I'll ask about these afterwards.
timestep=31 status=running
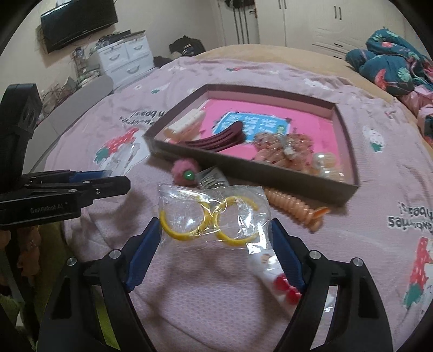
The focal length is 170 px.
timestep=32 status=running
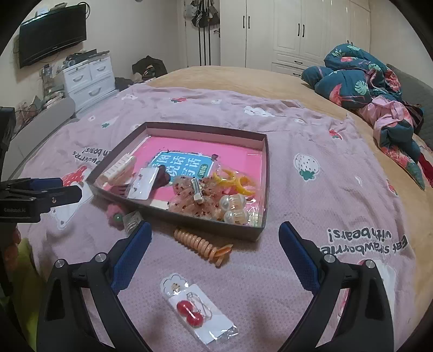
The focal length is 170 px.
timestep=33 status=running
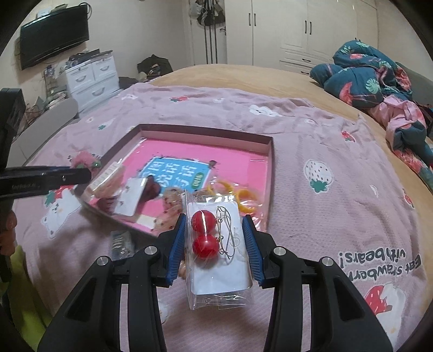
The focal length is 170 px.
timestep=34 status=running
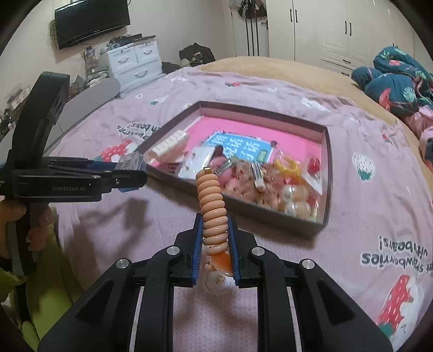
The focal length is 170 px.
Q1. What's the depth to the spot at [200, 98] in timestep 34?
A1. about 452mm

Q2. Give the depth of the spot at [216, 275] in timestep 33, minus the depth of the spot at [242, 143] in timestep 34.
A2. -203mm

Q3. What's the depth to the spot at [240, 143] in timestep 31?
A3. about 249mm

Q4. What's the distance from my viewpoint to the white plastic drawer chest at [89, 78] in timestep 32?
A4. about 952mm

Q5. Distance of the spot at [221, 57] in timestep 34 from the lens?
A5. about 2555mm

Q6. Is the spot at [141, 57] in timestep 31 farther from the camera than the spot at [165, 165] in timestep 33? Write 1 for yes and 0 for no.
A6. 1

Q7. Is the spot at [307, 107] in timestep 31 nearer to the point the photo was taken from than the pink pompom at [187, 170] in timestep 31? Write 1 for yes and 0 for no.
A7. 0

